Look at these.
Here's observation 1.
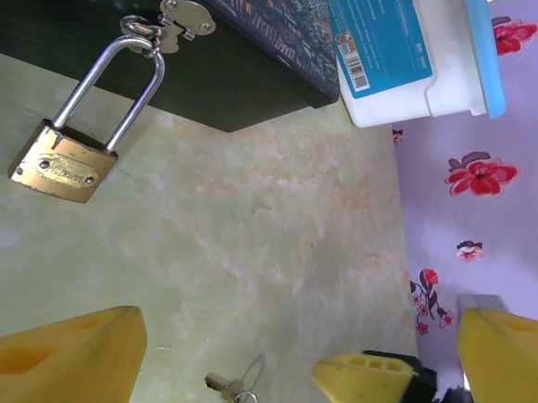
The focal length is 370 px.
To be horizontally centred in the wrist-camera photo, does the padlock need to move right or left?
right
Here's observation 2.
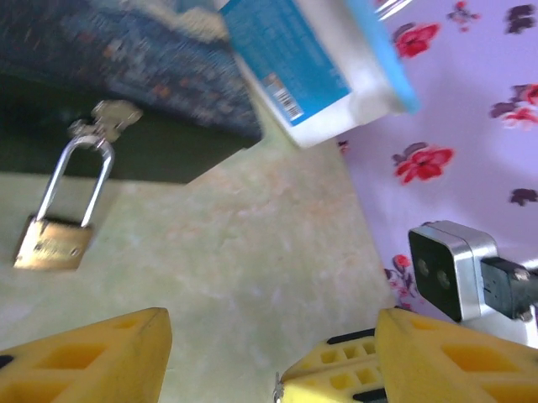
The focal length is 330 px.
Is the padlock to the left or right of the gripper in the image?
left
